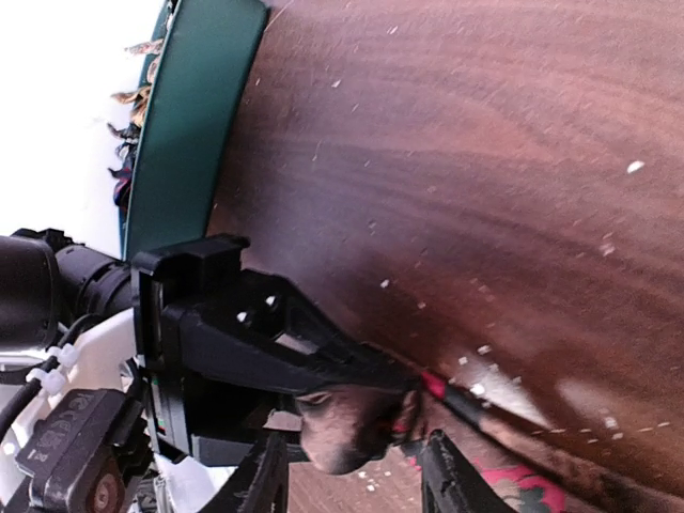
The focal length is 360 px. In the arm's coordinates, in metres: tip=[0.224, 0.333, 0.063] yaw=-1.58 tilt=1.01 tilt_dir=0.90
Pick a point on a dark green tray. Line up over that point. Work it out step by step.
Dark green tray: at (215, 34)
Where the gripper would land: (455, 411)
Gap right in the image ≈ -0.167 m
Gap up in the image ≈ 0.261 m
Image right, in the arm's axes = (cos(yaw), sin(yaw)) = (cos(-1.58), sin(-1.58)) = (-0.009, -1.000)
Image up, in the arm's axes = (-sin(yaw), cos(yaw)) = (1.000, -0.009)
Move = gap right * image right + gap up * image up = -0.167 * (-0.009, -1.000) + 0.261 * (1.000, -0.009) = (0.263, 0.165) m
Target = tip + move = (0.224, 0.333) + (0.263, 0.165) = (0.487, 0.498) m
Distance to move = sqrt(0.263^2 + 0.165^2) = 0.310 m
Lined up before moving (within 0.02 m)? 0.310 >= 0.02, so no
